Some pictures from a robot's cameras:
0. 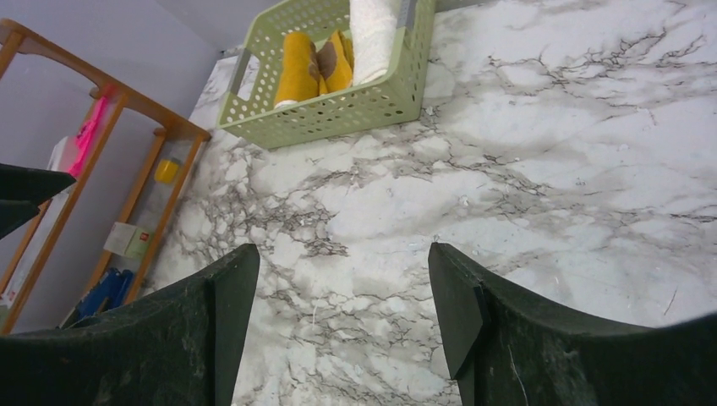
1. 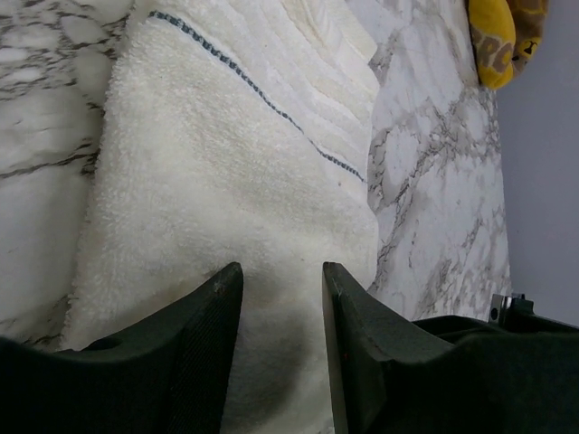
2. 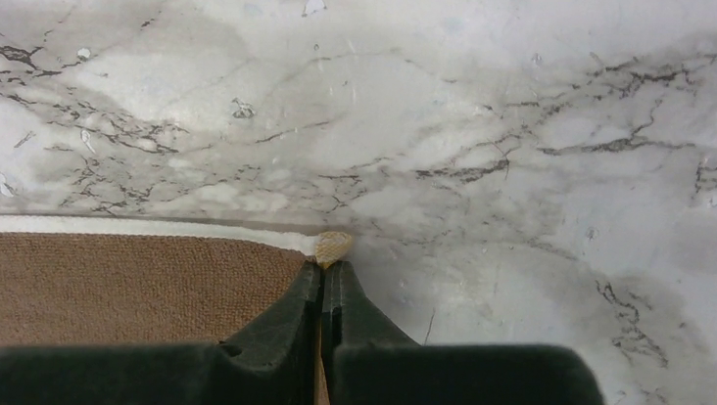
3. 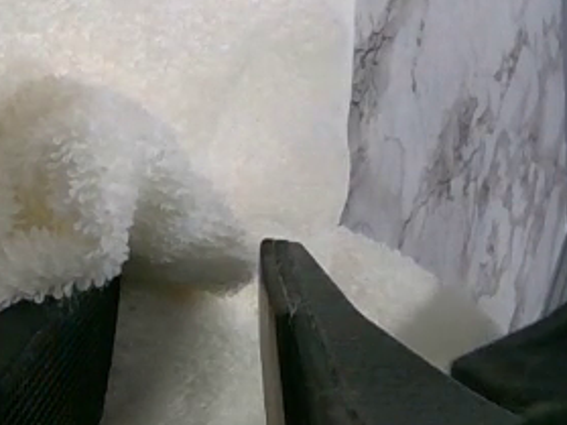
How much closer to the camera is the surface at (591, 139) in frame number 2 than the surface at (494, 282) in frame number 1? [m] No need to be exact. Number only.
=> 0.42
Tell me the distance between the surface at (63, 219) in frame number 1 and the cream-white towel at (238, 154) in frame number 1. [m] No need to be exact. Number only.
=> 0.06
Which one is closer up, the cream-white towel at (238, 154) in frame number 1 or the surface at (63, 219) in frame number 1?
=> surface at (63, 219) in frame number 1
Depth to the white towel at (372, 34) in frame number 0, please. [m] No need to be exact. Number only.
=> 0.41
